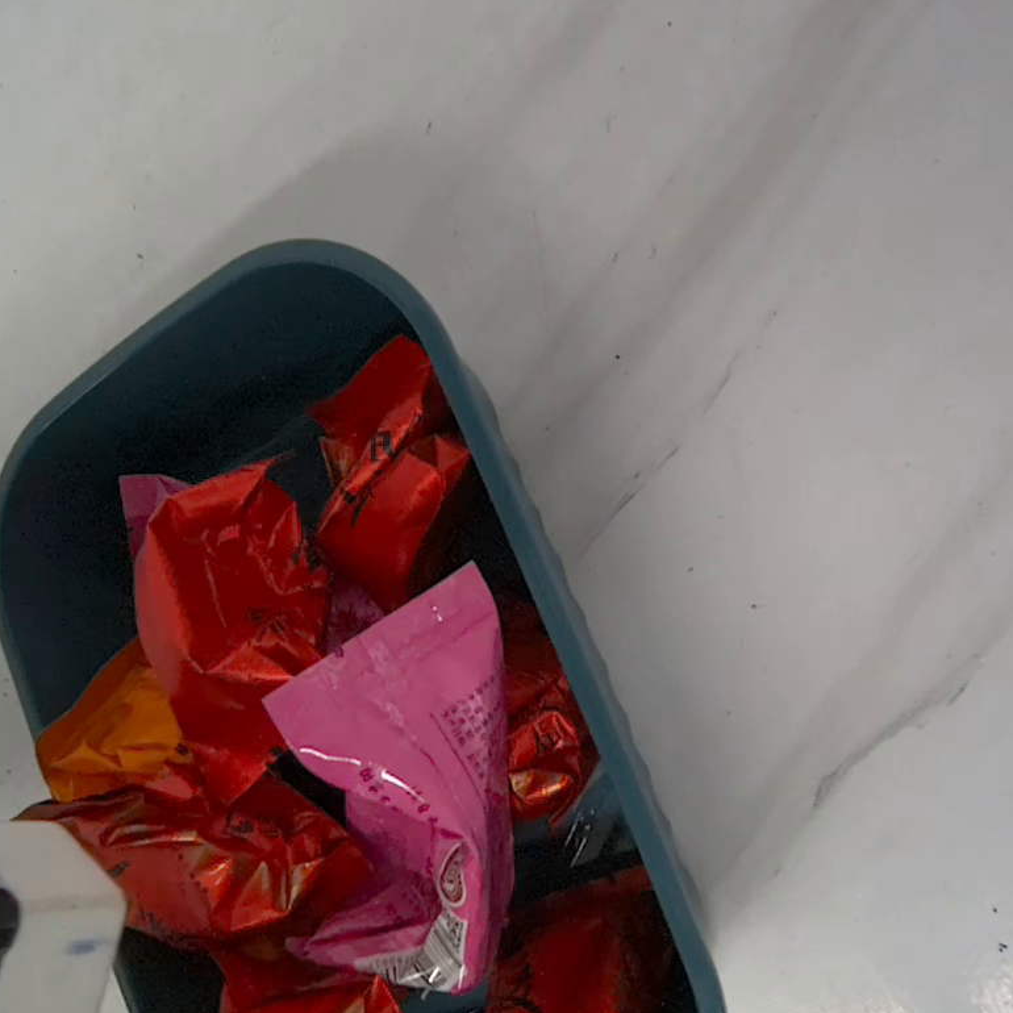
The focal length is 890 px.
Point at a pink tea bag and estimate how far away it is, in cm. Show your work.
Location: (387, 718)
Endpoints: (381, 620), (398, 983)
Size in the image = sqrt((398 - 381)^2 + (983 - 620)^2) = 363 px
Actual size: about 8.5 cm
Distance = focal length * actual size / size in the image = 890 * 8.5 / 363 = 20.8 cm
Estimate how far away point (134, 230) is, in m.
0.318
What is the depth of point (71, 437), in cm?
25.8
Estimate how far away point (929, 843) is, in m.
0.234
